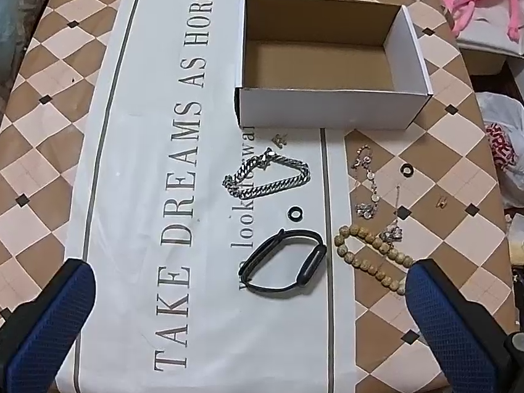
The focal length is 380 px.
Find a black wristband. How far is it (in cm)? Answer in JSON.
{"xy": [270, 245], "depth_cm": 32.4}
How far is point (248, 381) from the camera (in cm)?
27.9
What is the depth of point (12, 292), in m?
0.302
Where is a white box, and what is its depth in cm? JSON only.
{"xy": [318, 62], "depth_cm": 41.5}
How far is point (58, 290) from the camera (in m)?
0.089
